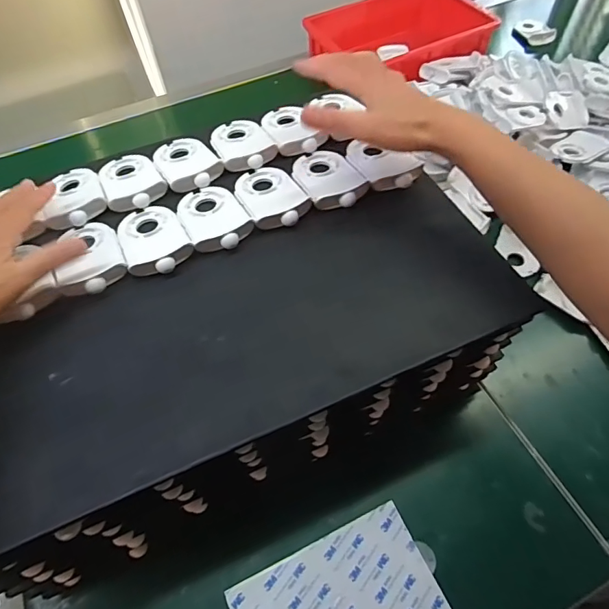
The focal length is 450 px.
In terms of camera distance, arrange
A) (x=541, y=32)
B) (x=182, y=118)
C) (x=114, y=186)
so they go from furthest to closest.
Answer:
(x=182, y=118) → (x=541, y=32) → (x=114, y=186)

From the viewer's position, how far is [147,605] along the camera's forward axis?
0.40 m

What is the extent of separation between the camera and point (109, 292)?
1.271 feet

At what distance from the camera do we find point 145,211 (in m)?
0.44

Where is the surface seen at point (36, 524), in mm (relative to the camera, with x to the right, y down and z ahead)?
(-174, 143, 292)

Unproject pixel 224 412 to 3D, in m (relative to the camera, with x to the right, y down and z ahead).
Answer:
(-0.059, 0.080, 0.332)

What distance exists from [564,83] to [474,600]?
702mm

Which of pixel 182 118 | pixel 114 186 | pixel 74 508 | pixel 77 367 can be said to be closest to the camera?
pixel 74 508

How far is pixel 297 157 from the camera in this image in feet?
1.56

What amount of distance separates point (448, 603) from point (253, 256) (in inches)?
13.40

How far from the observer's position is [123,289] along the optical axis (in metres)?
0.39

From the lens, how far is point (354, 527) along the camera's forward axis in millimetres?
420

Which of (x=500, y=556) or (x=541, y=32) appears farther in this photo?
(x=541, y=32)

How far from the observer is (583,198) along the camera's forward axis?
0.991 feet

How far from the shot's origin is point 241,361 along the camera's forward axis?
34.9 centimetres

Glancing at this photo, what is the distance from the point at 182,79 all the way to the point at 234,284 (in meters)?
1.04

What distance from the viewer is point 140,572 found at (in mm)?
411

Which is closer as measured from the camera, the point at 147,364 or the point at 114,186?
the point at 147,364

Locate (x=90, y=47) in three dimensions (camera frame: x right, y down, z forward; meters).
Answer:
(-0.721, -0.866, 1.519)

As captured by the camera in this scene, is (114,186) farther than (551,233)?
Yes

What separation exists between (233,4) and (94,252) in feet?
3.57

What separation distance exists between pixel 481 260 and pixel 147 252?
0.29m

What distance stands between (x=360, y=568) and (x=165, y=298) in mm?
294
